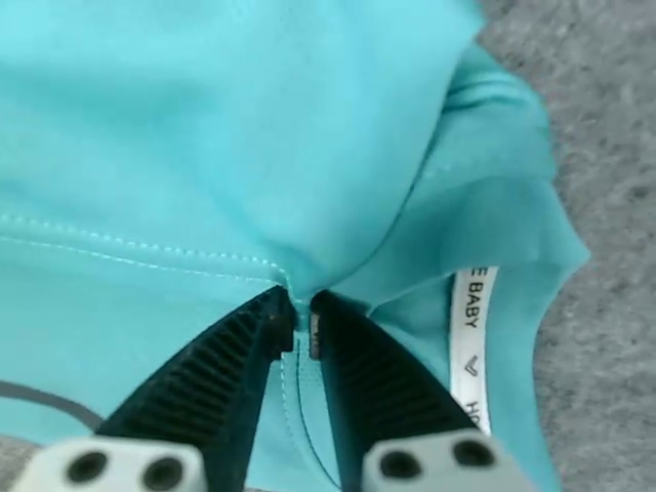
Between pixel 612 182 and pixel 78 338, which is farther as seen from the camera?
pixel 78 338

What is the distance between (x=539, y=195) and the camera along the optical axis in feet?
0.355

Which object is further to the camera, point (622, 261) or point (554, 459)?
point (554, 459)

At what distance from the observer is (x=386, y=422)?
86mm

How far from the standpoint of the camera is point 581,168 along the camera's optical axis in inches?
4.22

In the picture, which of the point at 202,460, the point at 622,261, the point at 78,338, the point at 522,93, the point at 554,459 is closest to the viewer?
the point at 202,460

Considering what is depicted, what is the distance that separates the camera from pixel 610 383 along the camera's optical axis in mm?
145

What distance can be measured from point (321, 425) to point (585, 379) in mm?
84

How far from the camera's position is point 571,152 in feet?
0.345

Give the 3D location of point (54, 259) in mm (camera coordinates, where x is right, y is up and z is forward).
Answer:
(-74, -6, 129)

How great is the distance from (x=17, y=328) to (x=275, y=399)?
81 millimetres

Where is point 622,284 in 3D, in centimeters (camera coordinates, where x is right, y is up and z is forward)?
(7.9, -1.2, 12.4)

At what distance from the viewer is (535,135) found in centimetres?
10.2

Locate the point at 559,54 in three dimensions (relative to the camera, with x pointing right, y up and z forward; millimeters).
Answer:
(48, 37, 94)

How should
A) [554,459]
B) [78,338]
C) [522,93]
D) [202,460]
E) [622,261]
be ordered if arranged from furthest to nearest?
[554,459] > [78,338] > [622,261] > [522,93] > [202,460]

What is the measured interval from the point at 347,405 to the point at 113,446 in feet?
0.136

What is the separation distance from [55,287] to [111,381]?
0.121 ft

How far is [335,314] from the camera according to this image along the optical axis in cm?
11.8

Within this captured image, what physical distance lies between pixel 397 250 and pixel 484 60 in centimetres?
4.9

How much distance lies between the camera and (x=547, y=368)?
5.56 inches

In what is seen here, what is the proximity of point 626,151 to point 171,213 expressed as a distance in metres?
0.110

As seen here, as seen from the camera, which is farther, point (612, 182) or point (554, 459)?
point (554, 459)

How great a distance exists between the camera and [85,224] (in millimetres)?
124
